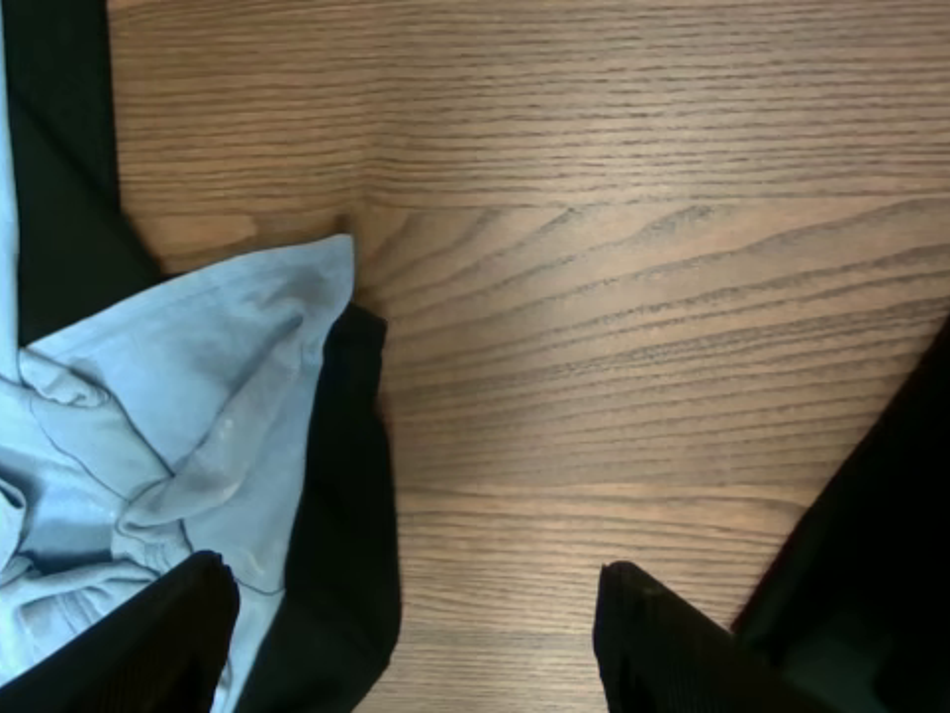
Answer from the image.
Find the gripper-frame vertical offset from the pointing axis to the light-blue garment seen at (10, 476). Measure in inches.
down: 4.0 inches
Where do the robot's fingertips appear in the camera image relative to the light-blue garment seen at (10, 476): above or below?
below
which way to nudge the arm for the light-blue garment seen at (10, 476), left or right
left
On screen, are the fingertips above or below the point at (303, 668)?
above
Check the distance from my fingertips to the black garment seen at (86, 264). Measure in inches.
about 9.1 inches
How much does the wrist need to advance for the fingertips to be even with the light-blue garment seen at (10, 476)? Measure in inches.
about 6.4 inches
